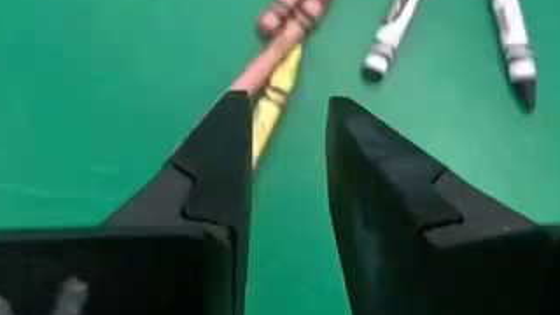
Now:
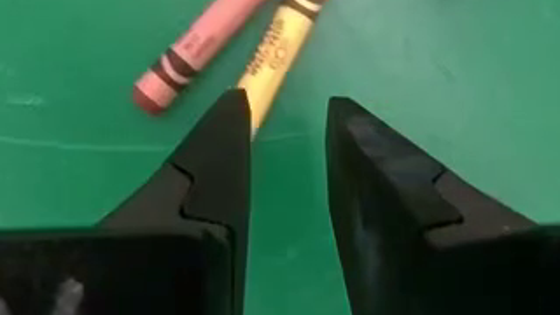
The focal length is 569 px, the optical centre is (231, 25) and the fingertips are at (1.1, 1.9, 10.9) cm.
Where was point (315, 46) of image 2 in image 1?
[283, 128]
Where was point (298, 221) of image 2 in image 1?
[280, 246]
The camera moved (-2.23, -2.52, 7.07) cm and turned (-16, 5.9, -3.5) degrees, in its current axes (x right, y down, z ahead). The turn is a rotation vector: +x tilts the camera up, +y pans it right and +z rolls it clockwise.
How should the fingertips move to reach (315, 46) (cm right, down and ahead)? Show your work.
Match in image 1: (283, 128)
Lens distortion: small
With the camera's turn undone = (283, 128) rotated by (16, -5.9, 3.5) degrees = (222, -31)
Disparity in x = 222 − 315 = -93 px
Pixels from centre = 222 − 231 = -9 px
Depth = (focal length × move right − pixels from centre × move ahead) ÷ disparity = (569 × (-2.23) − (-9) × 7.07) ÷ (-93) = (-1268.87 − (-63.63)) ÷ (-93) = -1205.24 ÷ (-93) = 13.0 cm
Right of the camera = (x − centre x) × depth ÷ focal length = (315 − 231) × 13.0 ÷ 569 = 1.9 cm
Down from the camera = (y − centre y) × depth ÷ focal length = (46 − 25) × 13.0 ÷ 569 = 0.5 cm
From the fingertips = (right, down, depth) − fingertips = (1.9, 0.5, 13.0) − (1.1, 1.9, 10.9) = (0.8, -1.4, 2.1) cm
Between the fingers? no
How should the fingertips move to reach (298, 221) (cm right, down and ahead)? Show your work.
Match in image 1: (280, 246)
Lens distortion: small
With the camera's turn undone = (280, 246) rotated by (16, -5.9, 3.5) degrees = (212, 77)
Disparity in y = 77 − 221 = -144 px
Pixels from centre = 77 − 25 = 52 px
Depth = (focal length × move down − pixels from centre × move ahead) ÷ disparity = (569 × (-2.52) − 52 × 7.07) ÷ (-144) = (-1433.88 − 367.64) ÷ (-144) = -1801.52 ÷ (-144) = 12.5 cm
Right of the camera = (x − centre x) × depth ÷ focal length = (298 − 231) × 12.5 ÷ 569 = 1.5 cm
Down from the camera = (y − centre y) × depth ÷ focal length = (221 − 25) × 12.5 ÷ 569 = 4.3 cm
From the fingertips = (right, down, depth) − fingertips = (1.5, 4.3, 12.5) − (1.1, 1.9, 10.9) = (0.4, 2.4, 1.6) cm
Between the fingers? no
